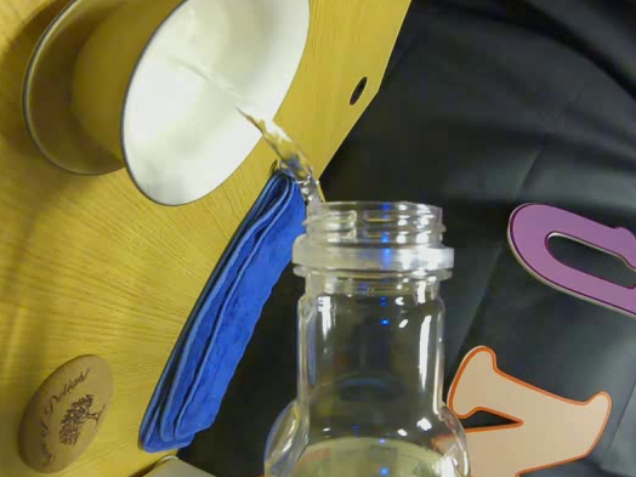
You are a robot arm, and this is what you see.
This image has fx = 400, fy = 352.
Quick sanity check: the spot at (x=482, y=251) more than 1000 millimeters out from the camera?
(A) Yes
(B) No
B
In three-dimensional space, how far apart are the spot at (x=482, y=251) and the spot at (x=574, y=409)?
(A) 168 millimeters
(B) 359 millimeters
(C) 246 millimeters
B
how far away is the spot at (x=622, y=472) from the spot at (x=539, y=392)
(A) 60 millimeters
(B) 315 millimeters
(C) 181 millimeters
(D) 105 millimeters
B
The spot at (x=539, y=392) and the spot at (x=578, y=87): how much farther off is the second one?
(A) 198 millimeters
(B) 120 millimeters
A
What's the distance from my viewpoint to the spot at (x=574, y=409)?
(A) 947 millimeters
(B) 257 millimeters
(C) 493 millimeters
C
Length of the straight line joining the spot at (x=193, y=239) and the spot at (x=175, y=299)?
(A) 214 millimeters
(B) 33 millimeters
(C) 115 millimeters
(D) 62 millimeters
D
Depth of the spot at (x=622, y=472) from the viewer?
(A) 438 millimeters
(B) 174 millimeters
(C) 276 millimeters
(D) 110 millimeters
A
